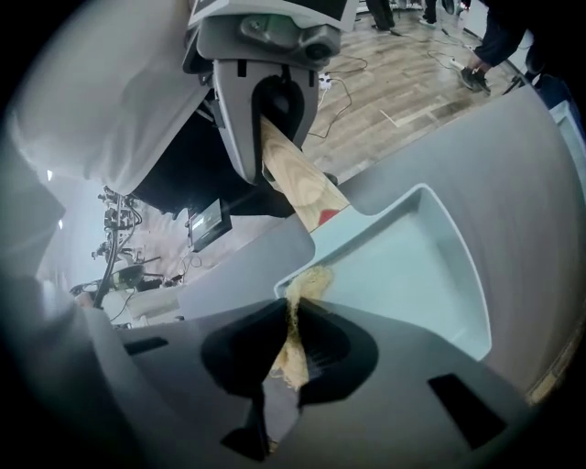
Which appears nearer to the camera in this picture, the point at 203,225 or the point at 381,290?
the point at 381,290

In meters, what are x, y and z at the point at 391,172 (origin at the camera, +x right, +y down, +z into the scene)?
(0.106, -0.062, 0.122)

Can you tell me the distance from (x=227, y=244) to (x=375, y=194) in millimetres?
1298

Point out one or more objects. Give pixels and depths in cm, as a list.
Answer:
- wooden handle (297,183): 10.6 cm
- pan (417,265): 10.3 cm

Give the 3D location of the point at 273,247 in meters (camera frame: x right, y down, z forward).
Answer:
(-0.023, 0.020, 0.170)

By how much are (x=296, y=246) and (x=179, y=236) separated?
2128 mm

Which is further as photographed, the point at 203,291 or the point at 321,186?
the point at 203,291

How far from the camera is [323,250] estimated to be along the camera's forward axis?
0.12m

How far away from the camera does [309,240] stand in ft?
0.49

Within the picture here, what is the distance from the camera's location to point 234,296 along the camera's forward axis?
20.7 centimetres

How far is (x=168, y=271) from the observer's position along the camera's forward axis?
5.938ft

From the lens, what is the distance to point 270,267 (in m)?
0.17

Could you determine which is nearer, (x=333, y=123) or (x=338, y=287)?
(x=338, y=287)

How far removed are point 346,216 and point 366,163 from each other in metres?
0.94

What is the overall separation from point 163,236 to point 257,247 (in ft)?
9.12

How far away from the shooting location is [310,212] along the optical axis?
0.11 metres

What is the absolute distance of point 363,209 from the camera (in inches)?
5.36

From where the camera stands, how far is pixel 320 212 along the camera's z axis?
110 millimetres
